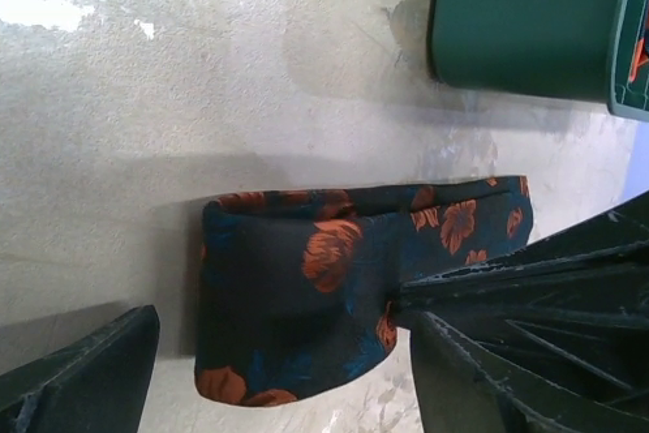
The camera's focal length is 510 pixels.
Compute the lateral displacement of the green compartment tray located at <540, 4> from the center of the fingertips.
1: 10.1 cm to the right 2: 10.1 cm to the left
Answer: 1
gap between jaw tips and the fabric located at <305, 269>?
Answer: 1.6 cm.
